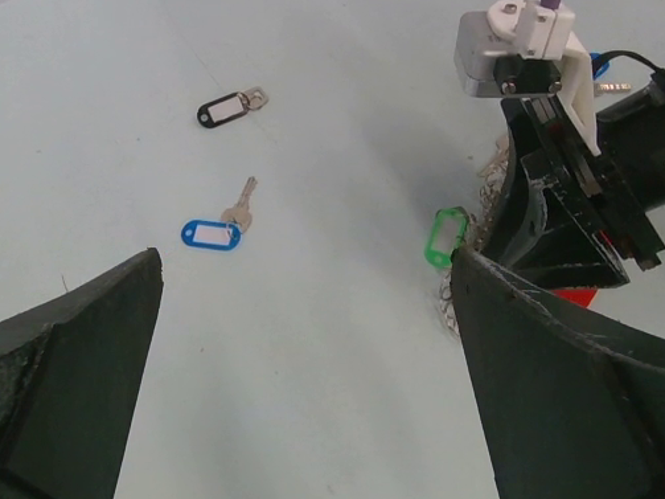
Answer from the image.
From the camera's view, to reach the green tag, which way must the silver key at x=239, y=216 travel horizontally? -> Right.
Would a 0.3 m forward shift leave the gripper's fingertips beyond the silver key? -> Yes.
